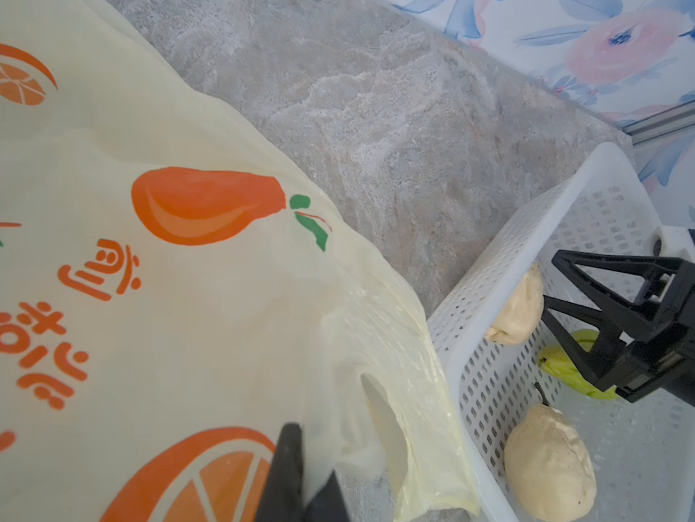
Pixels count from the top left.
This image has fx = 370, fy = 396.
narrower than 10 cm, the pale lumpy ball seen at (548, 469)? yep
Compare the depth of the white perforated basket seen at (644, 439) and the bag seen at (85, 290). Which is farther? The white perforated basket is the farther one.
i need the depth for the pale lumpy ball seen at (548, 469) It's roughly 31.3 cm from the lens.
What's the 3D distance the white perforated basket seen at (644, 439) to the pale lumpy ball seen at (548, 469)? Close to 13.2 cm.
